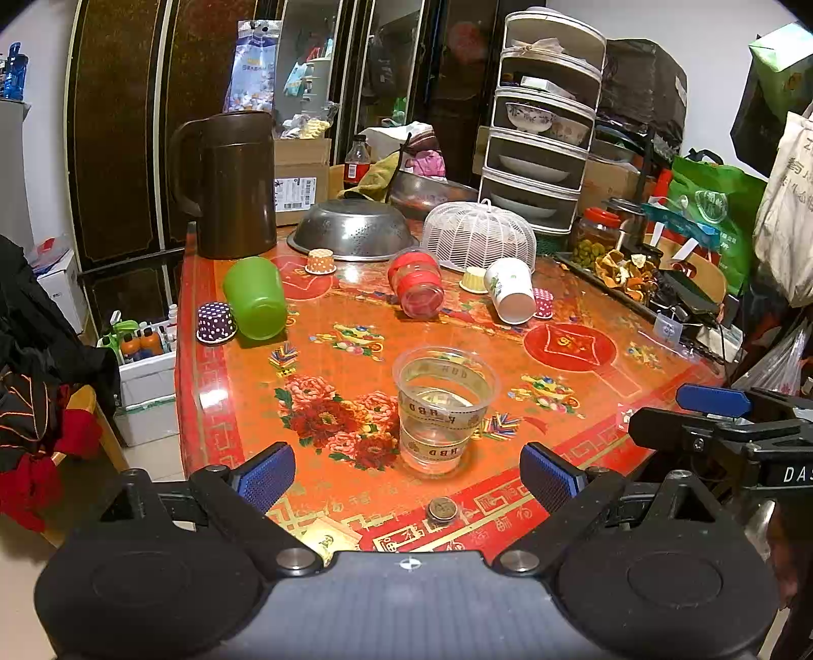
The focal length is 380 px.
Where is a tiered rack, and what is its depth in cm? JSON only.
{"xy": [543, 127], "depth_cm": 64.6}
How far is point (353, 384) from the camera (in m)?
0.37
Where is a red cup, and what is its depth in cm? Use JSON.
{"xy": [418, 284], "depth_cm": 44.8}
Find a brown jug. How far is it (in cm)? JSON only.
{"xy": [228, 183], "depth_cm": 53.1}
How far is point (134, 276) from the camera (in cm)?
102.8
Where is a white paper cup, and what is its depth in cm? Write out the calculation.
Position in the image: (510, 297)
Opposite edges: (488, 294), (532, 288)
Size in pixels = √((532 - 488)² + (294 - 288)²) = 44 px
Real size ≈ 6.0 cm
Depth = focal length × real size / size in pixels = 380 × 6.0 / 44 = 51.8 cm
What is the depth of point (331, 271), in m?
0.57
